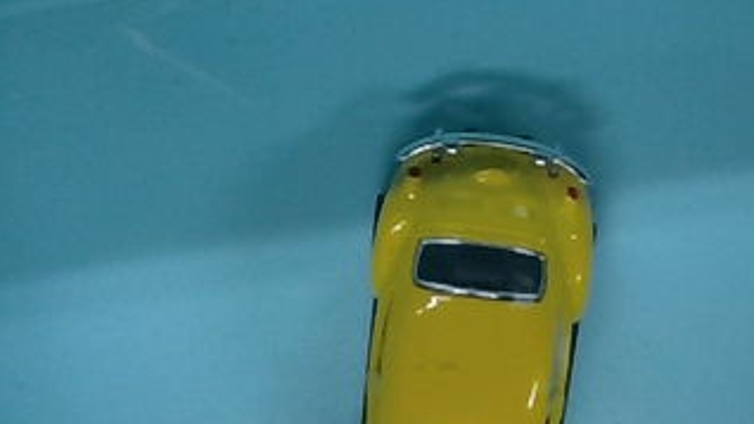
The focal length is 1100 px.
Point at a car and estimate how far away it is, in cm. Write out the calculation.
Location: (484, 230)
Edges: (367, 358), (570, 378)
Size in the image = √((570 − 367)² + (378 − 358)²) = 204 px
Actual size ≈ 4.0 cm
Depth = focal length × actual size / size in the image = 1100 × 4.0 / 204 = 21.6 cm
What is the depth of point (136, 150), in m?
0.237
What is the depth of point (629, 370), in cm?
24.5
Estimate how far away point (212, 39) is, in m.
0.229
